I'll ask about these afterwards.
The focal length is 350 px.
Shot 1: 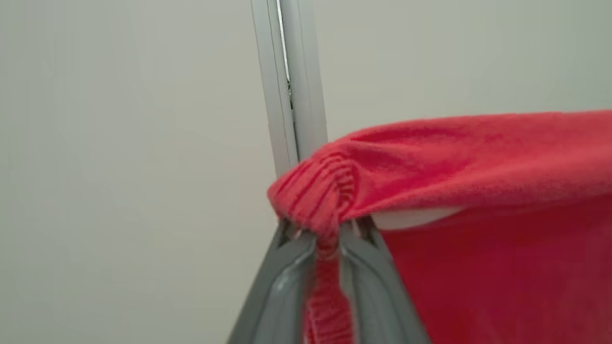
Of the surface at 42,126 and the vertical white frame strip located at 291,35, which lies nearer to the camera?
the surface at 42,126
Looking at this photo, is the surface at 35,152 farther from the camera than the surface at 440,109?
no
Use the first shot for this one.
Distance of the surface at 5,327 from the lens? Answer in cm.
32.4 cm
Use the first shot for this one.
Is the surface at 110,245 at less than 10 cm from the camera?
no
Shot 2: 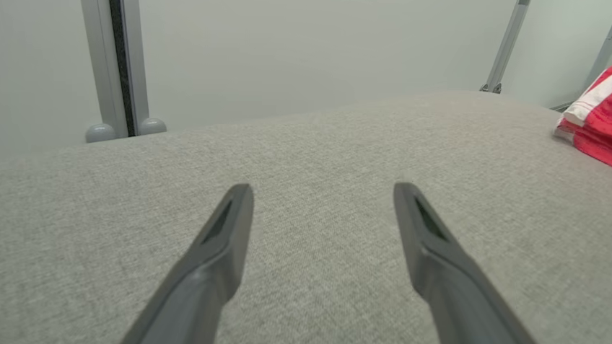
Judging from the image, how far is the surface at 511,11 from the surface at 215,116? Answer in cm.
87.7 cm
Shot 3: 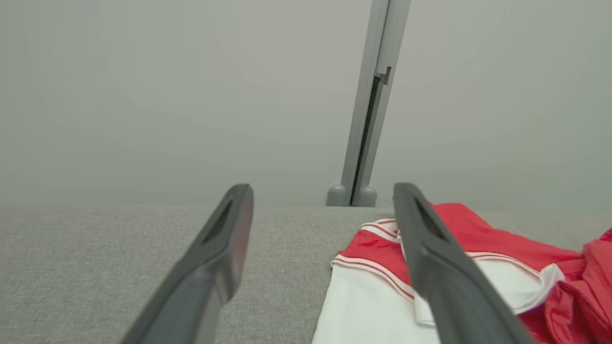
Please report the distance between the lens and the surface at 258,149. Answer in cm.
71.8 cm
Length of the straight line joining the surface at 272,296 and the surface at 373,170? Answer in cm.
52.8 cm
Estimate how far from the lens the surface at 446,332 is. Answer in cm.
6.8 cm
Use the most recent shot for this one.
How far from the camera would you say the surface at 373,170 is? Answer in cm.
76.9 cm
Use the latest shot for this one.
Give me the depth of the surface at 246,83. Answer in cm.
65.8 cm
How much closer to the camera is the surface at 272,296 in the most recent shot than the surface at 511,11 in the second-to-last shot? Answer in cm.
66.9 cm
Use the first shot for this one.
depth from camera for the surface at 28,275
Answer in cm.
32.7 cm
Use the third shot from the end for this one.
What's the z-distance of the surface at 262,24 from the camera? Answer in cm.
37.0 cm
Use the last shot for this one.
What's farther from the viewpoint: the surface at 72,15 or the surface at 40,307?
the surface at 72,15
